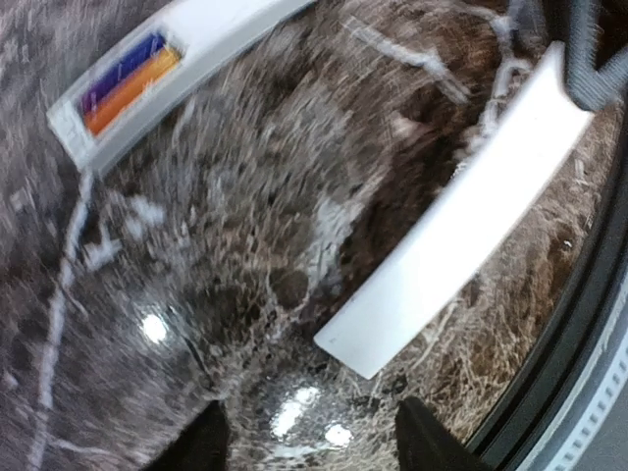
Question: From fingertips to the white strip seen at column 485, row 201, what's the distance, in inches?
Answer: Looks like 3.4 inches.

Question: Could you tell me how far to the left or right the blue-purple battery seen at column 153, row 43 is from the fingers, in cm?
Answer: Best guess: 6.1 centimeters to the left.

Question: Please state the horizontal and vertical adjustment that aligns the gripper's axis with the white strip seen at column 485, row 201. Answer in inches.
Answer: It's 2.2 inches to the right and 2.2 inches up.

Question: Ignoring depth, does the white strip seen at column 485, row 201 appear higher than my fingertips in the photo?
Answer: Yes.

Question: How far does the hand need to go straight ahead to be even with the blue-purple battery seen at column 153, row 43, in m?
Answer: Approx. 0.063 meters.

